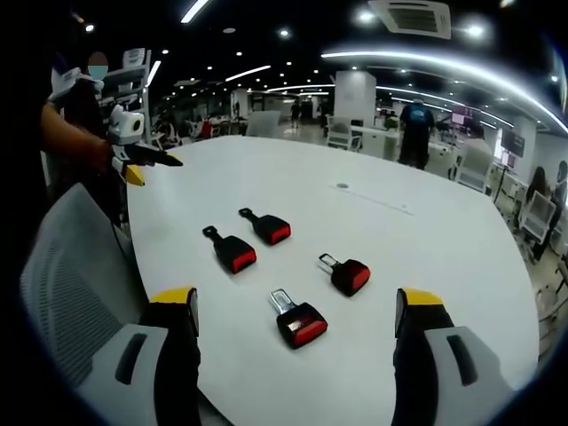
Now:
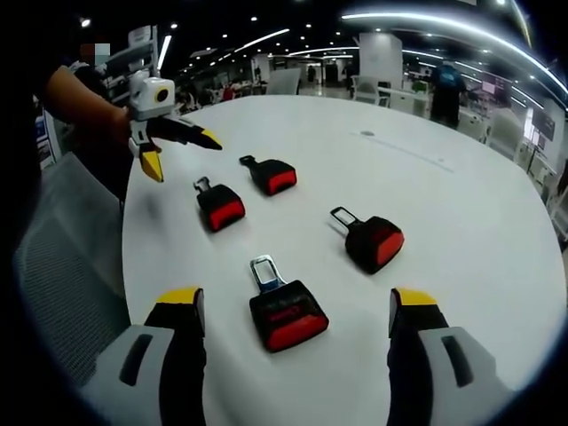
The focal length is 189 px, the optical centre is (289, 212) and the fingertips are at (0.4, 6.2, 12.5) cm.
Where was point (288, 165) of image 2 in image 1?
[284, 221]
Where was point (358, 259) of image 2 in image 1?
[340, 287]
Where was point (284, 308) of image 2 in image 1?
[299, 319]
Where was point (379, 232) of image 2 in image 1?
[353, 269]
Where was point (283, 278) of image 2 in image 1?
[294, 301]
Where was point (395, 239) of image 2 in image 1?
[364, 273]
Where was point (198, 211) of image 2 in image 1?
[216, 256]
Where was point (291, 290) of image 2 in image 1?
[302, 308]
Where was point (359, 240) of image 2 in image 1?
[340, 275]
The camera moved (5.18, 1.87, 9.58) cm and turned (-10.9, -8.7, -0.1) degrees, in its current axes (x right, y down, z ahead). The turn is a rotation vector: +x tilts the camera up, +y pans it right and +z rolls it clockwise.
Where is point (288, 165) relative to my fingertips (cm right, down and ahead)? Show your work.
Match in image 1: (284, 221)
Lens distortion: small
With the camera's turn undone = (284, 221) rotated by (10.9, 8.7, 0.1) degrees = (313, 185)
Disparity in x = 313 - 288 = 25 px
Pixels from centre = 313 - 289 = 24 px
Depth = (focal length · move right - pixels from centre · move ahead) / disparity = (189 · 5.18 - 24 · 9.58) / 25 = (979.02 - 229.92) / 25 = 749.1 / 25 = 30.0 cm
Right of the camera ≈ -0.1 cm
Down from the camera ≈ -7.6 cm
Offset = (right, down, depth) - fingertips = (-0.1, -7.6, 30.0) - (0.4, 6.2, 12.5) = (-0.5, -13.8, 17.5) cm
Between the fingers? no
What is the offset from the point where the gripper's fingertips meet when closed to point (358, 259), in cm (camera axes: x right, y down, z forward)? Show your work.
Match in image 1: (340, 287)
Lens distortion: too large to triangulate
Depth by eye ≈ 18.5 cm
Right of the camera ≈ 7.4 cm
Down from the camera ≈ 5.0 cm
Offset = (right, down, depth) - fingertips = (7.4, 5.0, 18.5) - (0.4, 6.2, 12.5) = (7.0, -1.2, 6.0) cm
Between the fingers? no
